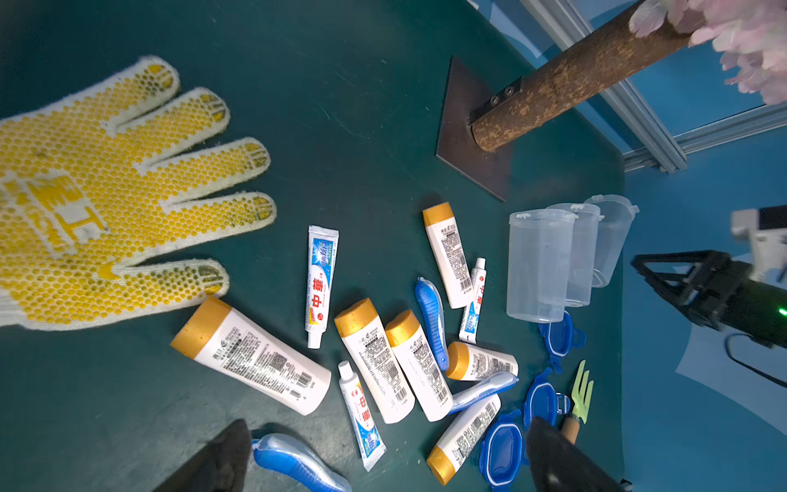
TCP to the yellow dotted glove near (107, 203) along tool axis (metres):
0.123
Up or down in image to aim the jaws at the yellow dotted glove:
up
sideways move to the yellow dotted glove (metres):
0.189 to the left
